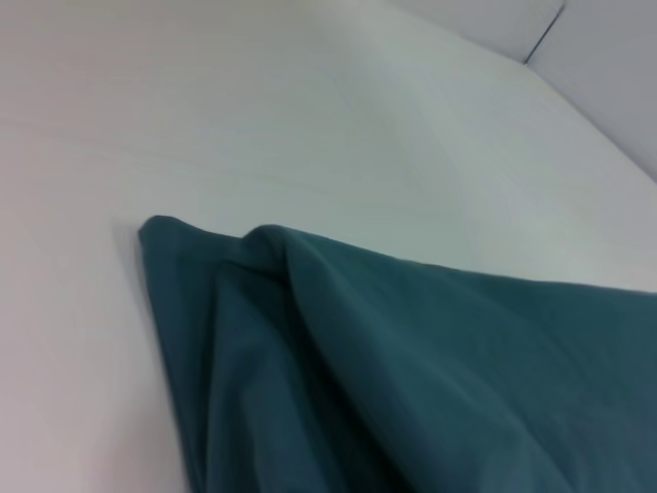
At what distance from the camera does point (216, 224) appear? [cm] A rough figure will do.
approximately 34 cm
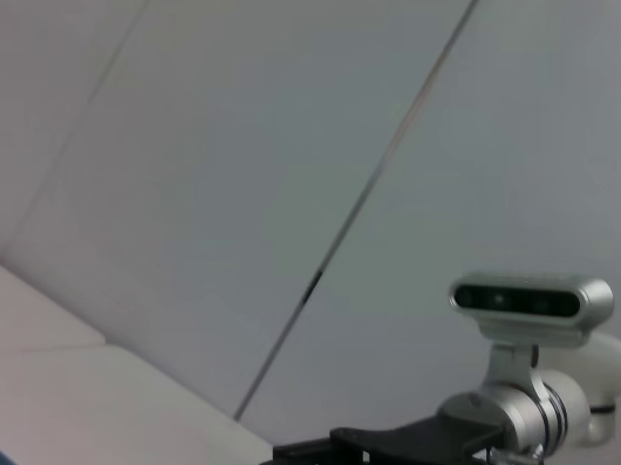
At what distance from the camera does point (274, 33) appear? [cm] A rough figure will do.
approximately 91 cm
